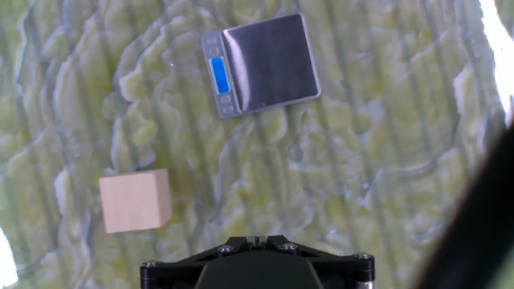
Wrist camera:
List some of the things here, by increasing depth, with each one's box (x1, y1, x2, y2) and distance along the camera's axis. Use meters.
wooden cube: [100, 169, 172, 233], 0.394 m
digital pocket scale: [202, 14, 321, 118], 0.439 m

